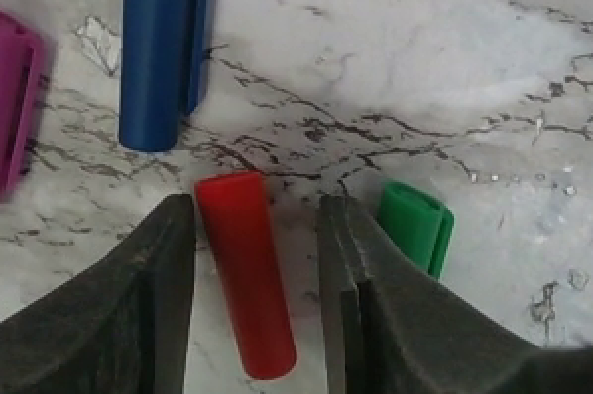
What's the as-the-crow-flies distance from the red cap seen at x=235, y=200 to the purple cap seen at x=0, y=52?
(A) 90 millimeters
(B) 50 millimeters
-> (B)
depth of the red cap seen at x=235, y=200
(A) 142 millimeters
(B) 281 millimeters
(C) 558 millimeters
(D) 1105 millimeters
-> (A)
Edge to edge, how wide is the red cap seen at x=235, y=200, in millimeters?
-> 10 millimeters
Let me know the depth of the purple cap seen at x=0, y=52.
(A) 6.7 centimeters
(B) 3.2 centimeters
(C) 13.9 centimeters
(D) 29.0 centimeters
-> (C)
